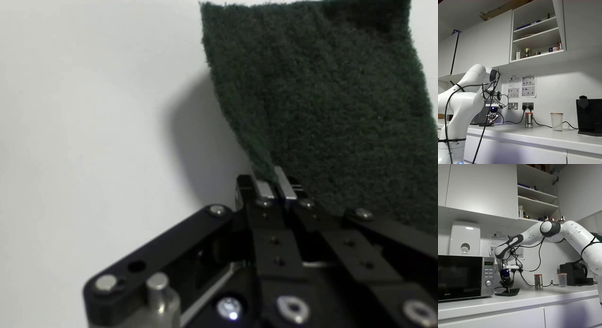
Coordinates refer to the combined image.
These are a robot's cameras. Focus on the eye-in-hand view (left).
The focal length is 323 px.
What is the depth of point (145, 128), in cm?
18.7
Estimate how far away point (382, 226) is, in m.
0.113
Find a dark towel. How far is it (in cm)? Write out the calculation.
Position in the image: (340, 102)
Edge pixels: (240, 143), (430, 104)
Apparent size = √((430 − 240)² + (143 − 104)²) = 194 px
Physical size ≈ 9.9 cm
Distance from the camera = focal length × physical size ÷ apparent size = 323 × 9.9 ÷ 194 = 16.5 cm
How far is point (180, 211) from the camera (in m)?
0.188
